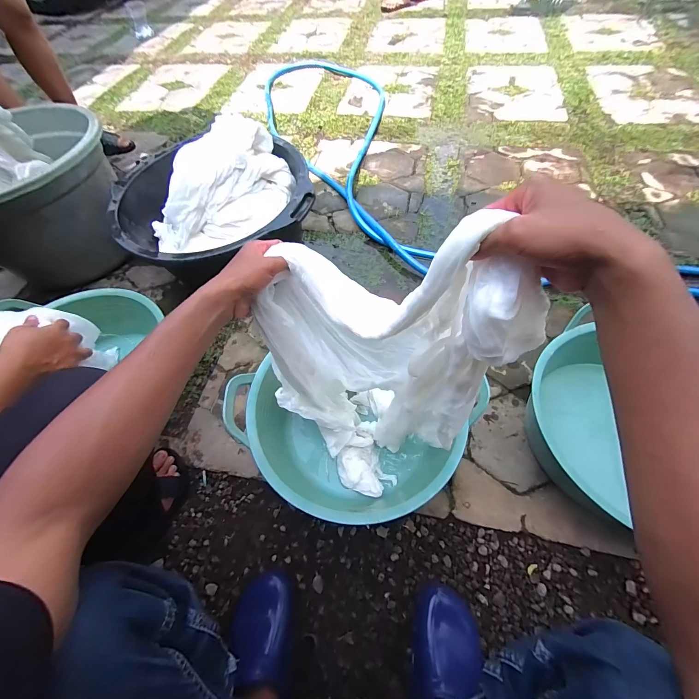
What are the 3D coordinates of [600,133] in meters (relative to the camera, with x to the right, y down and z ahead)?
(1.006, -0.867, 1.221)

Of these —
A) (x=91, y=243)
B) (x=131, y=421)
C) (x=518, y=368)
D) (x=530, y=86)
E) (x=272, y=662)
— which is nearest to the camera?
(x=131, y=421)

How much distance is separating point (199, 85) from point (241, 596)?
2.181 metres

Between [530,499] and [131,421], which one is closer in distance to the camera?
[131,421]

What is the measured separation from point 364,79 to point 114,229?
57.95 inches

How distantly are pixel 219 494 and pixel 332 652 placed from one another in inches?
13.97

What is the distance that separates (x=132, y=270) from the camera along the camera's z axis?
38.50 inches

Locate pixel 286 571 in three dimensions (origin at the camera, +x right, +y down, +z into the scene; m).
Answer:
(-0.122, 0.428, 0.586)

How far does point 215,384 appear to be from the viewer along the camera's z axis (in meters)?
0.769

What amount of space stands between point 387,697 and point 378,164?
147.5cm

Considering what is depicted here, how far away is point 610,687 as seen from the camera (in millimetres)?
192

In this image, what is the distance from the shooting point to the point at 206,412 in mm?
728

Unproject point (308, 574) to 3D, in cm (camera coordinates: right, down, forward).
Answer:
(-7.8, 42.8, 57.9)

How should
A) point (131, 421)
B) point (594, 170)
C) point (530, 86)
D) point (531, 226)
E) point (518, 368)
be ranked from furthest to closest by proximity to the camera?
point (530, 86), point (594, 170), point (518, 368), point (131, 421), point (531, 226)

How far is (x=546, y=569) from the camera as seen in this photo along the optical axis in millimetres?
558

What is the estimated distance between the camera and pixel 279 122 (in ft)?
4.509

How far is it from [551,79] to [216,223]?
1.728 metres

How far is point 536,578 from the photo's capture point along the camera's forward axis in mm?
552

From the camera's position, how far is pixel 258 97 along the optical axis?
4.891ft

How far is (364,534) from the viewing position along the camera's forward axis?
1.986 feet

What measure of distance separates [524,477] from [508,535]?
114 millimetres

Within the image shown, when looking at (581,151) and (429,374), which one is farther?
(581,151)

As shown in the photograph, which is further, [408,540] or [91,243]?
[91,243]
